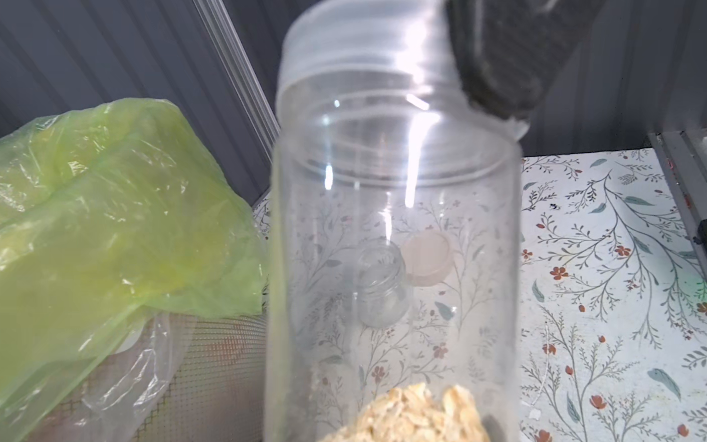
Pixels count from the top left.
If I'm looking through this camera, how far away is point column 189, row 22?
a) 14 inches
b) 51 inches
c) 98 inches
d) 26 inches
d
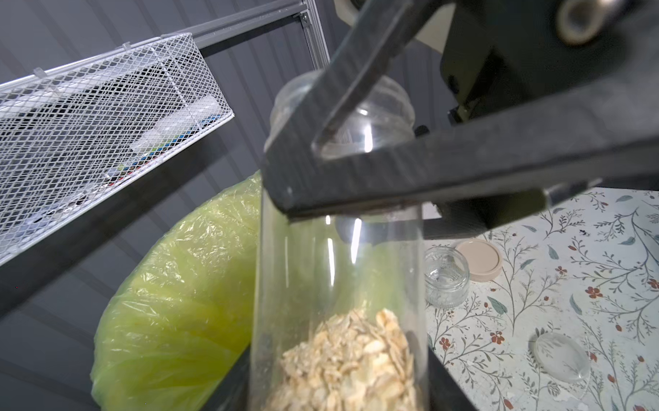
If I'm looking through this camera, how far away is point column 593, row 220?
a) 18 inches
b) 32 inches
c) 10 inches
a
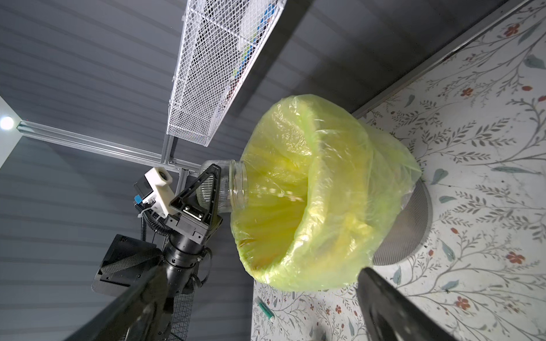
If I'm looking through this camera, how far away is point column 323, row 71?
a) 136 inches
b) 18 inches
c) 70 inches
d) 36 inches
b
